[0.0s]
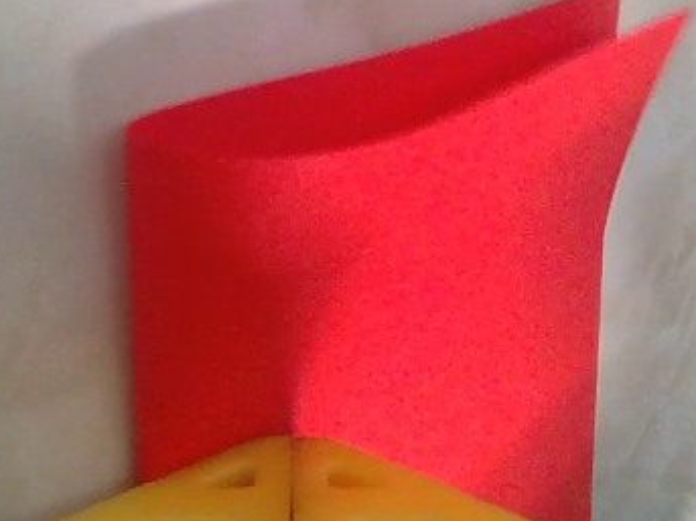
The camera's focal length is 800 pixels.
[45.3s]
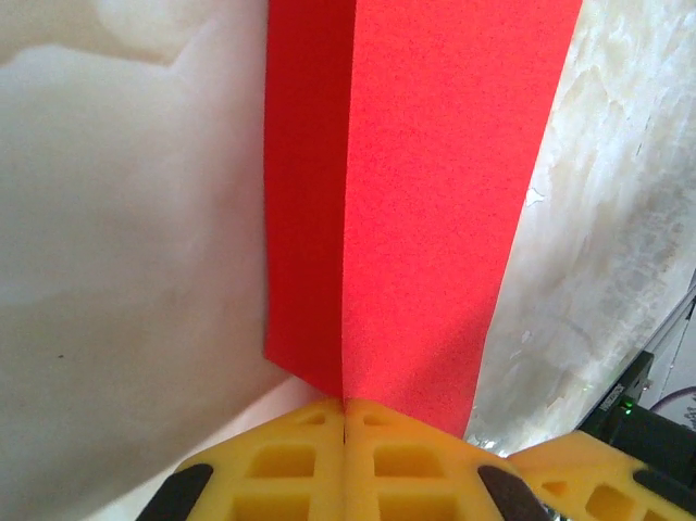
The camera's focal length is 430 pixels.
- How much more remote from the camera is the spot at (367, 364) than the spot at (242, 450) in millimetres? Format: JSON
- {"value_mm": 43}
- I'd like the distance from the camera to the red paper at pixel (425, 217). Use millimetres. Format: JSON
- {"value_mm": 112}
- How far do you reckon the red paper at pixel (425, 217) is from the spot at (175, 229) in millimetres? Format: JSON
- {"value_mm": 63}
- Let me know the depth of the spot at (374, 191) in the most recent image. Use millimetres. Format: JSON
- {"value_mm": 96}
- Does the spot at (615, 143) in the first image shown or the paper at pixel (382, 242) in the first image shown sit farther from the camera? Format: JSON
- {"value": "spot at (615, 143) in the first image shown"}
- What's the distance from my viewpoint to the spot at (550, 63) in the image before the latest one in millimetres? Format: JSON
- {"value_mm": 119}
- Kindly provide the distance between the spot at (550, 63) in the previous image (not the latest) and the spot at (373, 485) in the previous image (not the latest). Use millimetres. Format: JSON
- {"value_mm": 70}
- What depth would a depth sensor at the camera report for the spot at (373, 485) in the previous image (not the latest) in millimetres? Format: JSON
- {"value_mm": 81}
